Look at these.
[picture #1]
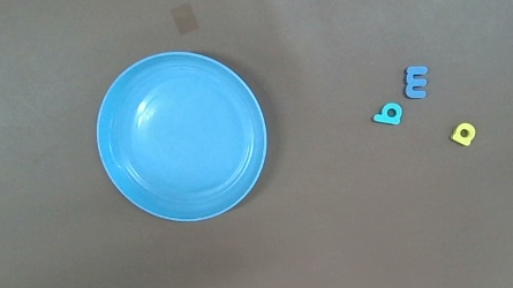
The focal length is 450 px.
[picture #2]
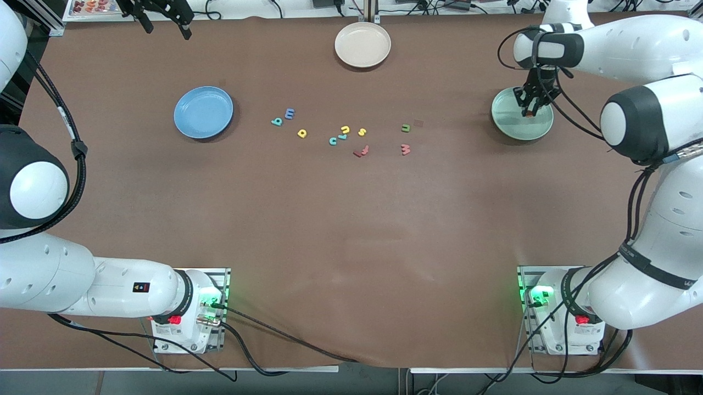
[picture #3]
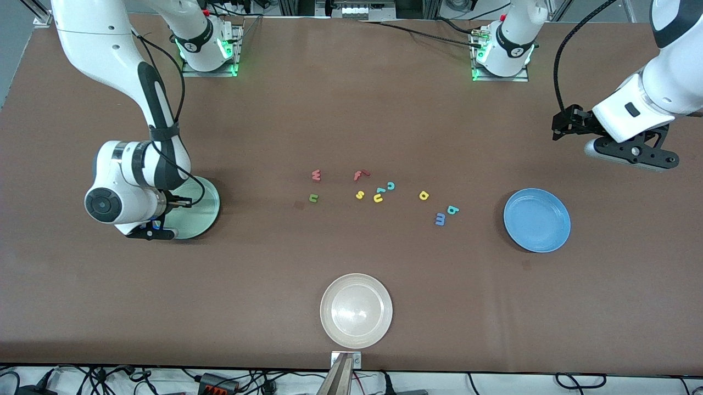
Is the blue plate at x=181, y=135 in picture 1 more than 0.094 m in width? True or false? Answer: True
